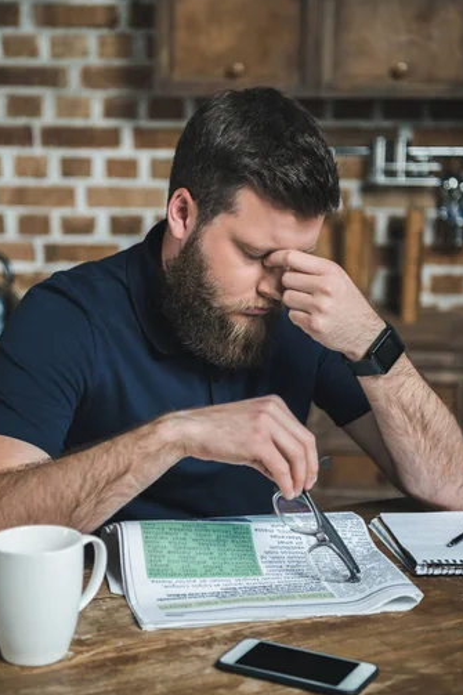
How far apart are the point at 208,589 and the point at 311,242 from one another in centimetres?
61

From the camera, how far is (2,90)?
123 inches

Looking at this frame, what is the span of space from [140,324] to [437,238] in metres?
1.81

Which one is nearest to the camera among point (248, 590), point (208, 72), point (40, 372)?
point (248, 590)

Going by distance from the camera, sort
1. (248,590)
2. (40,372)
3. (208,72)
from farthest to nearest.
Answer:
(208,72)
(40,372)
(248,590)

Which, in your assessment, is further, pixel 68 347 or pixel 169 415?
pixel 68 347

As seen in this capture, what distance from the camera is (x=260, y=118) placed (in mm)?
1494

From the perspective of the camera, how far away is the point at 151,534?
4.09 ft

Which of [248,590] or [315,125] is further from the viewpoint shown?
[315,125]

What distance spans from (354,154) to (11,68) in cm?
108

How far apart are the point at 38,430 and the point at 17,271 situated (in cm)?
187

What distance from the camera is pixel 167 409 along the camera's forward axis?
1.58m

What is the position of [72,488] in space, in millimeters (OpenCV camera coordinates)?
(-193, 171, 1242)

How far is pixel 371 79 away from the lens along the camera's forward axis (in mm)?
2909

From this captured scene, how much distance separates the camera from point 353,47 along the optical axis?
2.89 metres

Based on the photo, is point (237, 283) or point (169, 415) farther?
point (237, 283)

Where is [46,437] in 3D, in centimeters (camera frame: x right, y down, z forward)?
(-25, 12, 138)

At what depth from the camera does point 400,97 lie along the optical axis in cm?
292

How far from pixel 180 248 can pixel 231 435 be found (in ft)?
1.53

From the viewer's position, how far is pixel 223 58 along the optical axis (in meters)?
2.87

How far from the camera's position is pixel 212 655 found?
0.99 m

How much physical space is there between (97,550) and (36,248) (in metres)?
2.24

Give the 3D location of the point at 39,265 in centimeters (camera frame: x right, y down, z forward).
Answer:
(-60, -25, 318)
